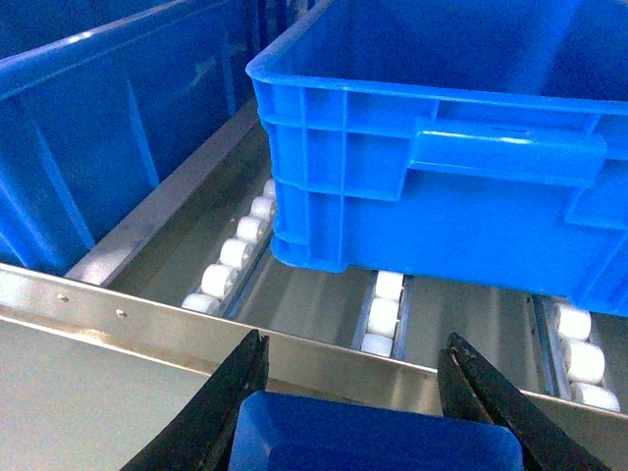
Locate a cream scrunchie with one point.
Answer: can't see any cream scrunchie
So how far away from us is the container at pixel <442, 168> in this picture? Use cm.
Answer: roughly 23.2 cm
